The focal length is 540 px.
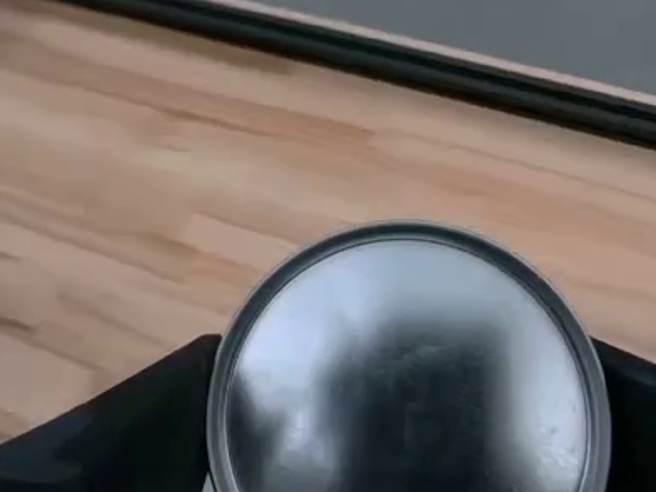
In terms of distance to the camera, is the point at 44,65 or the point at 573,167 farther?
the point at 44,65

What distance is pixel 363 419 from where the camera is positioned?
8.8cm

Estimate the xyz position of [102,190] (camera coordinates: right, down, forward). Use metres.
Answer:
(-0.160, -0.039, 0.393)

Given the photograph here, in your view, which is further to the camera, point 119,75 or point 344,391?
point 119,75

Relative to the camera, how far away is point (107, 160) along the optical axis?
400mm

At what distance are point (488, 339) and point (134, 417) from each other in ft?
0.18

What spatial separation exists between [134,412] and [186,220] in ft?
1.04

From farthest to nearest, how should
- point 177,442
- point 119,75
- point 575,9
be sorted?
1. point 575,9
2. point 119,75
3. point 177,442

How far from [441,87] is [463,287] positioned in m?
0.32

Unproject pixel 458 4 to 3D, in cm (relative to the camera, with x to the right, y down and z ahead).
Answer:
(37.0, -68.5, 153.5)

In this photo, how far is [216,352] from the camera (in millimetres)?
96

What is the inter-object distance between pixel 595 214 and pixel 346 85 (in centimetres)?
19.6

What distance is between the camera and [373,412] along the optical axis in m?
0.09

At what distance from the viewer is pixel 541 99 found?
365mm

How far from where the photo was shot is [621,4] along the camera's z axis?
1.48 metres

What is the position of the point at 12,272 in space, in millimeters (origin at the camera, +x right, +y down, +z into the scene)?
(-218, 19, 380)

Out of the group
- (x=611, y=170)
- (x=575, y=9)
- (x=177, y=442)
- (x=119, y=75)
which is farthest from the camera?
(x=575, y=9)

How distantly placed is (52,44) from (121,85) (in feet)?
0.25

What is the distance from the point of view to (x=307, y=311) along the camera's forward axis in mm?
95

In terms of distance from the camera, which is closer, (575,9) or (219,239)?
(219,239)

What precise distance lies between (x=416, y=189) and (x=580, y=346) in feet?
0.94

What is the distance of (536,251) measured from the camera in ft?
1.13

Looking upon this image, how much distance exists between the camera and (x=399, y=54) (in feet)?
1.27
